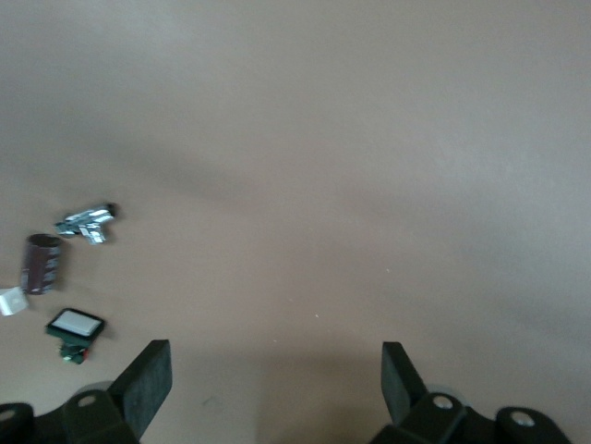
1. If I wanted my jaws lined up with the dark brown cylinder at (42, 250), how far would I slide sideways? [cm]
Seen from the wrist camera, the dark brown cylinder at (42, 250) is offset from the fingertips by 25.9 cm left.
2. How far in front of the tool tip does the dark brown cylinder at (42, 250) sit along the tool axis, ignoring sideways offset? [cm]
In the pointing direction, the distance still to close between the jaws and the dark brown cylinder at (42, 250) is 20.9 cm.
